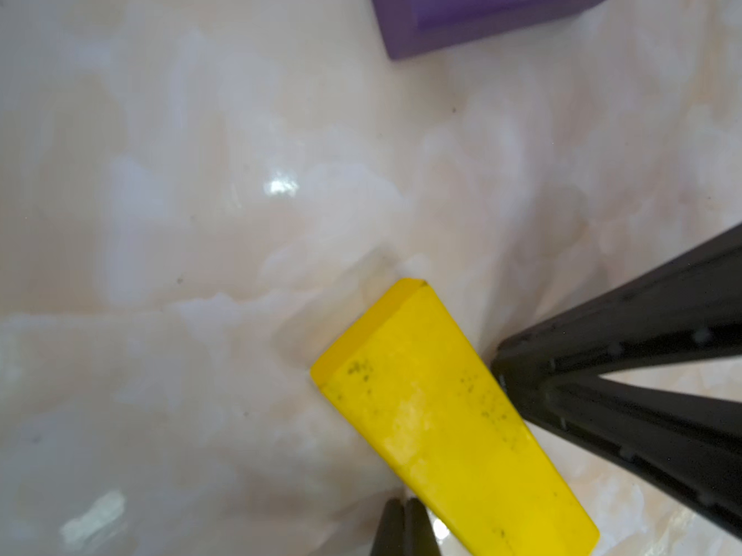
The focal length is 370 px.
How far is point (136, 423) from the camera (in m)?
0.07
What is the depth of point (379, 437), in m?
0.07
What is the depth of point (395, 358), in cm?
7.4
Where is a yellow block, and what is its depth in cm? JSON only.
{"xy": [402, 375], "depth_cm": 7.5}
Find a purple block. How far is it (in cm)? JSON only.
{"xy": [428, 17], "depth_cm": 7.0}
